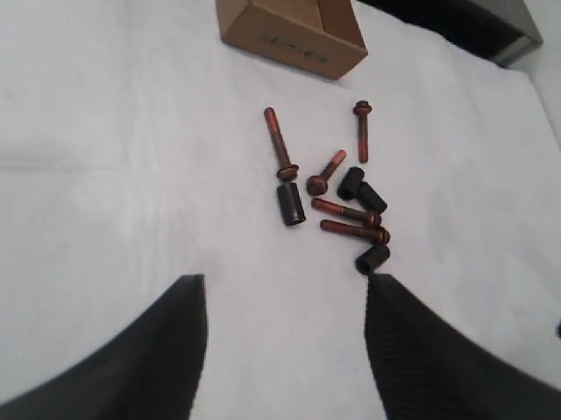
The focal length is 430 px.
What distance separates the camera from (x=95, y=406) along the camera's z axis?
6.1 cm

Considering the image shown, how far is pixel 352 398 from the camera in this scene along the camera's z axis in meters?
0.310

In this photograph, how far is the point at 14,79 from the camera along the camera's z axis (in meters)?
0.270

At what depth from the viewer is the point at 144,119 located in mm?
307

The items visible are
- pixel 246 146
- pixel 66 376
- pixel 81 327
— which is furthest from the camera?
pixel 246 146

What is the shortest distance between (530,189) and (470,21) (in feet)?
0.938

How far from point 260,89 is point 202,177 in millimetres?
109

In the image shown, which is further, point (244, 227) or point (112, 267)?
point (244, 227)

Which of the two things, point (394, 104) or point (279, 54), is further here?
point (394, 104)

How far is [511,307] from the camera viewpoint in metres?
0.449

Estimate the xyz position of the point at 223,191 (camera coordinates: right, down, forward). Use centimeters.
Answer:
(-4.3, 0.0, 31.8)

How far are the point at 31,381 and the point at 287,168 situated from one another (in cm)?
20.9

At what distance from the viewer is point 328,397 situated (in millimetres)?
300

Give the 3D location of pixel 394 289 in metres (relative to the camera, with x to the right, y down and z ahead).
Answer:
(0.027, 0.024, 0.105)

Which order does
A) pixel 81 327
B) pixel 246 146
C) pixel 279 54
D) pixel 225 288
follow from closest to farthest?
pixel 81 327 → pixel 225 288 → pixel 246 146 → pixel 279 54

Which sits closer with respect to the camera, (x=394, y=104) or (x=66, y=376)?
(x=66, y=376)

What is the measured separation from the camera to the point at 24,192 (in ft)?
0.815

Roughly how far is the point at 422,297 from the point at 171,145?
252mm

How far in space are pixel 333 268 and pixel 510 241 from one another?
26.5 centimetres

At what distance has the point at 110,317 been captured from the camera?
9.74 inches

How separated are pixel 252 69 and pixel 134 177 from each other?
0.506 ft

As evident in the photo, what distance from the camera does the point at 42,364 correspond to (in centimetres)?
22.2

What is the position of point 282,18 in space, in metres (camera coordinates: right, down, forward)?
(0.001, -0.141, 0.355)
